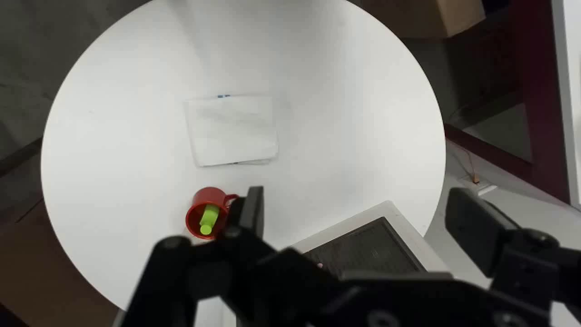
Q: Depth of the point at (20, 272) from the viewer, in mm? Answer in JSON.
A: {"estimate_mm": 1109}
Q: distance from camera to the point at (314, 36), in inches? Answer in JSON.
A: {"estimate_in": 25.1}
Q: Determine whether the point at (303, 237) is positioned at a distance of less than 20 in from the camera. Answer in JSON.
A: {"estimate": false}
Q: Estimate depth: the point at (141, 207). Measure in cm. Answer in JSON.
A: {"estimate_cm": 72.7}
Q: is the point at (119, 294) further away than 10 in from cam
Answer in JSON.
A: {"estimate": true}
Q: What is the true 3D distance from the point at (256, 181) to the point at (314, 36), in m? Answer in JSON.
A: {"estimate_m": 0.324}
